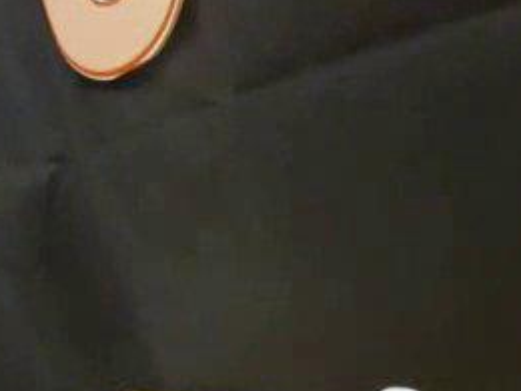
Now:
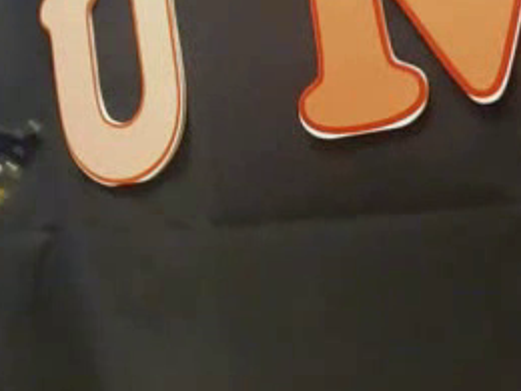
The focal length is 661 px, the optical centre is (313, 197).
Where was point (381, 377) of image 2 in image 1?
[495, 244]
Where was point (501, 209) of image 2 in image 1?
out of view
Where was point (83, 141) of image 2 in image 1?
[73, 34]
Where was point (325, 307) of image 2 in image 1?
[406, 161]
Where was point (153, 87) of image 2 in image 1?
out of view
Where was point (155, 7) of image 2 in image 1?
out of view
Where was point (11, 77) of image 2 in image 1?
out of view
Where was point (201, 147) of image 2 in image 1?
out of view
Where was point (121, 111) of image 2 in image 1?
out of view
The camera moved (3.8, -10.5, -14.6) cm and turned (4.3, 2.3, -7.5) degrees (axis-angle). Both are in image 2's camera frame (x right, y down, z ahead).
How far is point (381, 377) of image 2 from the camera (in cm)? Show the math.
In image 1: (495, 244)
Lens distortion: too large to triangulate
Estimated depth: about 59.4 cm
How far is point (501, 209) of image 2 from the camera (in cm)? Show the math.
In image 1: out of view, so can't triangulate
Estimated depth: about 50.6 cm
